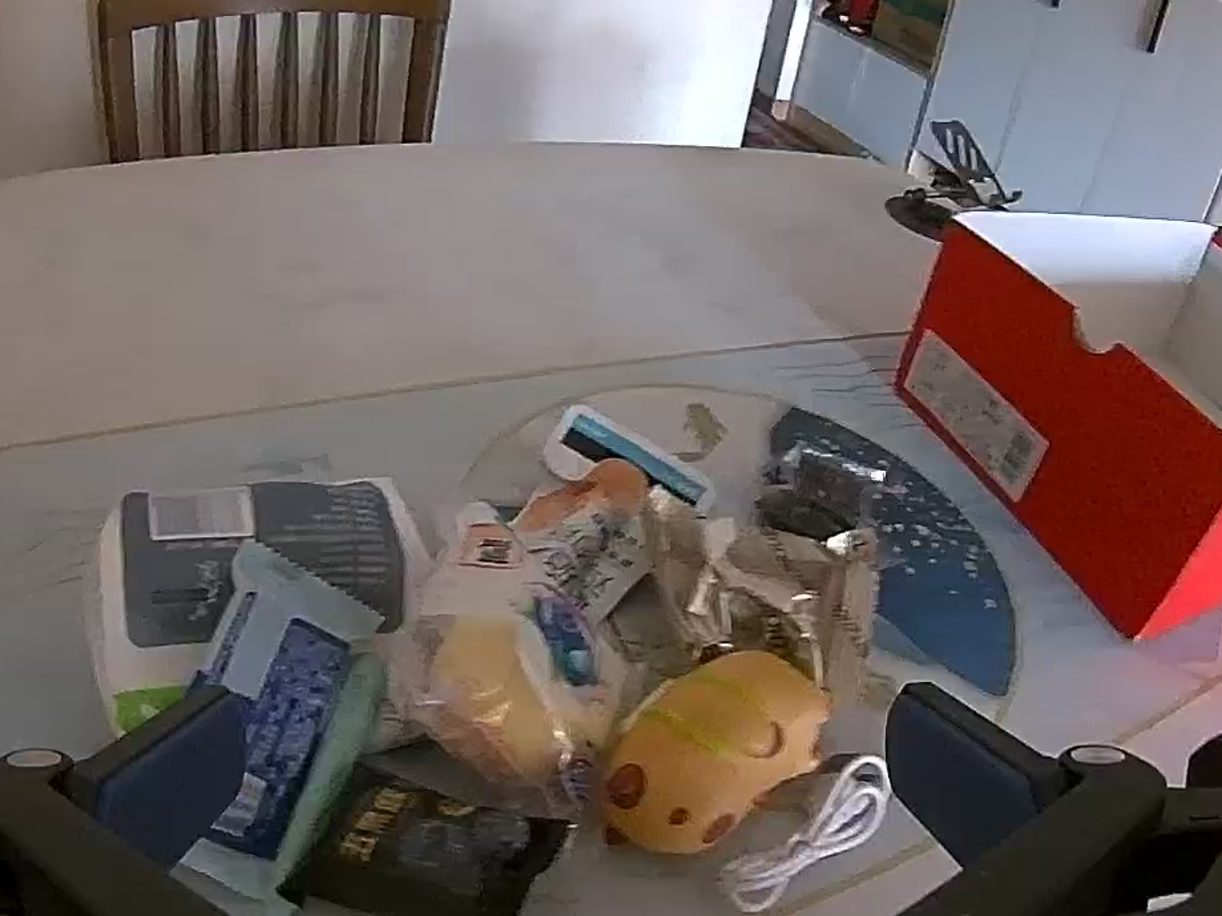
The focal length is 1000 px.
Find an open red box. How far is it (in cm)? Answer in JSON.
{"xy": [1162, 436], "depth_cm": 37.8}
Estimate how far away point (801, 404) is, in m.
0.519
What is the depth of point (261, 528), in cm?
31.5
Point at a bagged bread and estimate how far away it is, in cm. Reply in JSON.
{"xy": [511, 662], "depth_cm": 28.3}
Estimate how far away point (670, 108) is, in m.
1.527
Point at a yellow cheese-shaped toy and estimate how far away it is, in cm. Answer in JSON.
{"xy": [717, 749], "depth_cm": 28.3}
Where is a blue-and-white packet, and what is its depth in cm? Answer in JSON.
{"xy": [278, 715], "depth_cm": 28.5}
